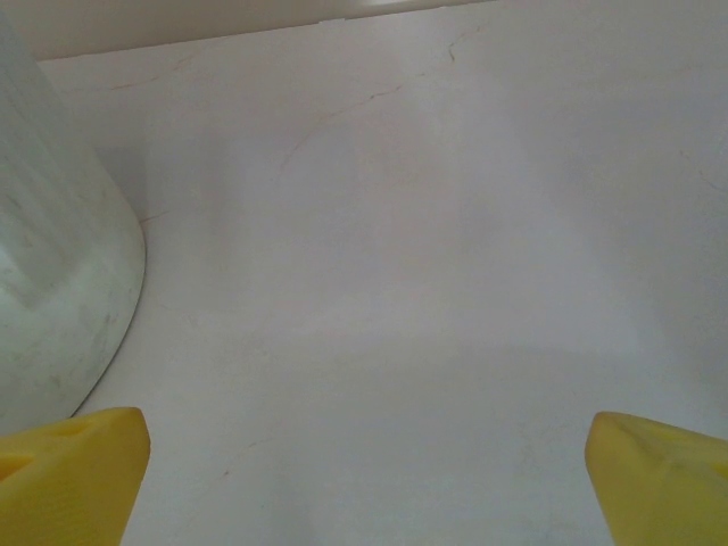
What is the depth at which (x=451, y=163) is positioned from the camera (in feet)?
0.781

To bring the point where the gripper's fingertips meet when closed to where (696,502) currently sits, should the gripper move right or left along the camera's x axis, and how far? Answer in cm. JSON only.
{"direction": "right", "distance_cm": 4.8}

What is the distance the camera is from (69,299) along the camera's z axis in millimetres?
163

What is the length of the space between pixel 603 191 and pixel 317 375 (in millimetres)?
157

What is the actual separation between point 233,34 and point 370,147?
0.764 feet

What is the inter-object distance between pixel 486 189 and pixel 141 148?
22.3 cm

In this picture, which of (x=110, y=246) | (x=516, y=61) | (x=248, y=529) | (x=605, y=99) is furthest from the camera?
(x=516, y=61)

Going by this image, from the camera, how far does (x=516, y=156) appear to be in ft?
0.767

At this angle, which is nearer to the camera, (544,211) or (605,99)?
(544,211)

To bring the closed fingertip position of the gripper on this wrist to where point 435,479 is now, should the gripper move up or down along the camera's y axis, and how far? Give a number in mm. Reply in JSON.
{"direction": "down", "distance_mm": 33}

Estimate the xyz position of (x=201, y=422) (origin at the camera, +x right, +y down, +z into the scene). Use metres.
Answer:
(-0.061, 0.057, 0.168)

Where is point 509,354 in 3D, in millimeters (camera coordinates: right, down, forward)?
(55, 30, 166)

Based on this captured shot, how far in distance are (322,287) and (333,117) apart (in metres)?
0.131

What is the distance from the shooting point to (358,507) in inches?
5.58

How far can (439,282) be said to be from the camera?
0.627 feet

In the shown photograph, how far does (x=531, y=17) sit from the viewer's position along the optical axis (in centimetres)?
32.7

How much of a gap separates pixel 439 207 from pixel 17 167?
0.548 ft

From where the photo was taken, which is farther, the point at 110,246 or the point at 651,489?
the point at 110,246

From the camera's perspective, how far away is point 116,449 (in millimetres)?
84

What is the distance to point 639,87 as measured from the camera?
25.6 cm

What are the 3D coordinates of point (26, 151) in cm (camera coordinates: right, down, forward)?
(-11.1, -4.0, 14.6)

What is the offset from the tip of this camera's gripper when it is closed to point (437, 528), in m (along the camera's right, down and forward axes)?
(0.022, 0.044, 0.041)

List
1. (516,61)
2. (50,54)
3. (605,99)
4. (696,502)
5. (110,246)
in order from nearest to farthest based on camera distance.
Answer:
(696,502)
(110,246)
(605,99)
(516,61)
(50,54)

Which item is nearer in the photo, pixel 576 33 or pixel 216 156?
pixel 216 156

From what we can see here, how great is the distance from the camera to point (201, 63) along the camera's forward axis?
14.07 inches

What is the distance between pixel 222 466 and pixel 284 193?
0.140m

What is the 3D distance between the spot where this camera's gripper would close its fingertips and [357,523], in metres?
0.064
